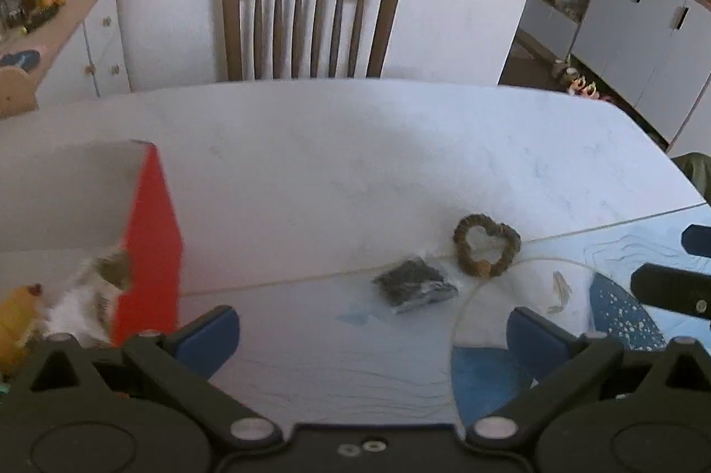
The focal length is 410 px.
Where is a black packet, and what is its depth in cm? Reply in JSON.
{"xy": [415, 283], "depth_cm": 30.0}
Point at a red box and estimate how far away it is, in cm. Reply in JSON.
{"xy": [155, 246], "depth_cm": 23.0}
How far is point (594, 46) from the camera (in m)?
2.113
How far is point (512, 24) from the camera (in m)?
1.235
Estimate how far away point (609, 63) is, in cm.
203.8
